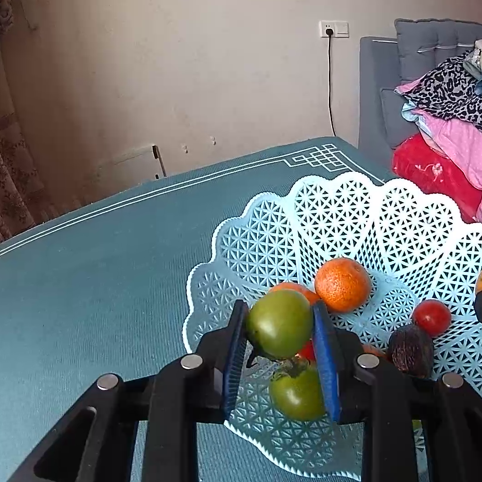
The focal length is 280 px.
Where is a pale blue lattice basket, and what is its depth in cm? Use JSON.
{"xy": [416, 247], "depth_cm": 21.5}
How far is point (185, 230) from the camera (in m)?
0.290
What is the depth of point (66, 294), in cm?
22.7
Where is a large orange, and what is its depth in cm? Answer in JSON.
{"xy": [342, 282], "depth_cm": 17.5}
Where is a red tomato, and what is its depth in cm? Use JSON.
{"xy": [431, 315], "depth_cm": 16.3}
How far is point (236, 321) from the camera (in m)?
0.104
